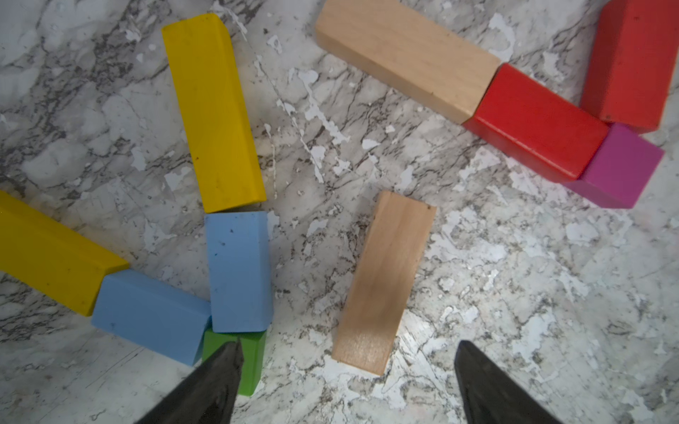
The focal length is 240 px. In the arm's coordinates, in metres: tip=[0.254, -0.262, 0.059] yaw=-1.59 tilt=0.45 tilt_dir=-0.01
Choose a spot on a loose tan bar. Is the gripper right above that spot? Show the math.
Loose tan bar: at (383, 282)
Where the gripper would land: (343, 315)
Offset right in the image ~ 0.021 m
Offset up in the image ~ 0.017 m
Image right, in the arm's axes = (cos(yaw), sin(yaw)) = (cos(-1.59), sin(-1.59)) = (-0.019, -1.000)
Image up, in the arm's axes = (-sin(yaw), cos(yaw)) = (1.000, -0.019)
Move = offset right * image right + offset up * image up = 0.021 * (-0.019, -1.000) + 0.017 * (1.000, -0.019) = (0.017, -0.021) m
Target = tip + move = (0.254, -0.262) + (0.017, -0.021) = (0.271, -0.283) m
Distance to move = sqrt(0.017**2 + (-0.021)**2) = 0.027 m
Lined up (within 0.02 m)? 0.027 >= 0.02, so no
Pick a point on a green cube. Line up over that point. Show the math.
Green cube: at (254, 359)
Where the gripper would land: (343, 315)
Offset right in the image ~ -0.048 m
Offset up in the image ~ -0.021 m
Image right, in the arm's axes = (cos(yaw), sin(yaw)) = (cos(-1.59), sin(-1.59)) = (-0.019, -1.000)
Image up, in the arm's axes = (-sin(yaw), cos(yaw)) = (1.000, -0.019)
Move = offset right * image right + offset up * image up = -0.048 * (-0.019, -1.000) + (-0.021) * (1.000, -0.019) = (-0.020, 0.048) m
Target = tip + move = (0.254, -0.262) + (-0.020, 0.048) = (0.234, -0.214) m
Distance to move = sqrt((-0.020)**2 + 0.048**2) = 0.052 m
Already lined up (within 0.02 m)? 0.052 >= 0.02, so no
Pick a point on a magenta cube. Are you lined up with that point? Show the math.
Magenta cube: at (624, 165)
Where the gripper would land: (343, 315)
Offset right in the image ~ 0.140 m
Offset up in the image ~ 0.074 m
Image right, in the arm's axes = (cos(yaw), sin(yaw)) = (cos(-1.59), sin(-1.59)) = (-0.019, -1.000)
Image up, in the arm's axes = (-sin(yaw), cos(yaw)) = (1.000, -0.019)
Move = offset right * image right + offset up * image up = 0.140 * (-0.019, -1.000) + 0.074 * (1.000, -0.019) = (0.071, -0.141) m
Target = tip + move = (0.254, -0.262) + (0.071, -0.141) = (0.325, -0.403) m
Distance to move = sqrt(0.071**2 + (-0.141)**2) = 0.158 m
Lined up (within 0.02 m)? 0.158 >= 0.02, so no
